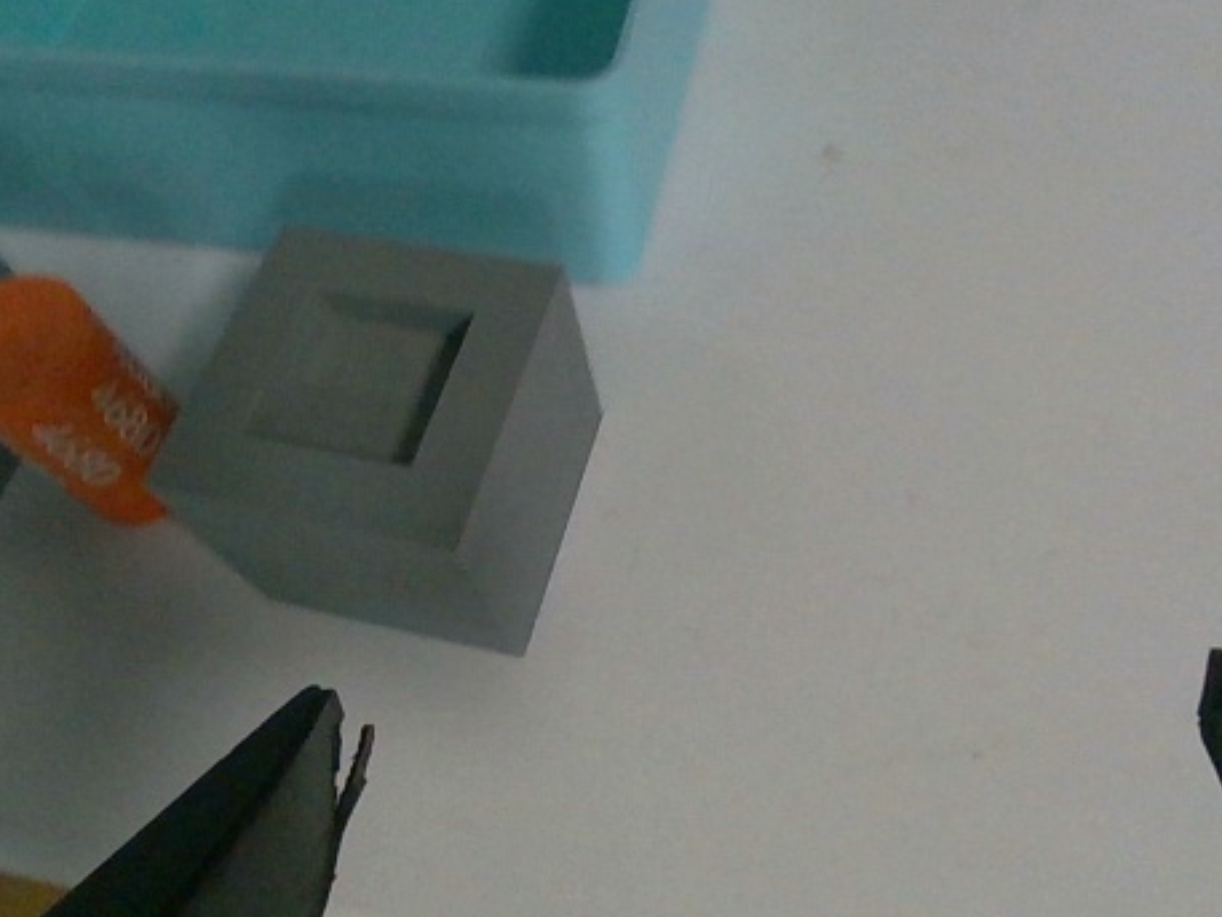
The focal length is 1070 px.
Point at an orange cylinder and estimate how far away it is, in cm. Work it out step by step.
Position in the image: (28, 362)
Opposite edges: (24, 458), (114, 338)
Apparent size = √((114 − 24)² + (458 − 338)²) = 150 px
Real size ≈ 4.5 cm
Depth = focal length × real size ÷ apparent size = 1070 × 4.5 ÷ 150 = 32.1 cm
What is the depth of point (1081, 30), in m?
0.45
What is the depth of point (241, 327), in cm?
30.0
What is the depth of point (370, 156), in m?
0.35
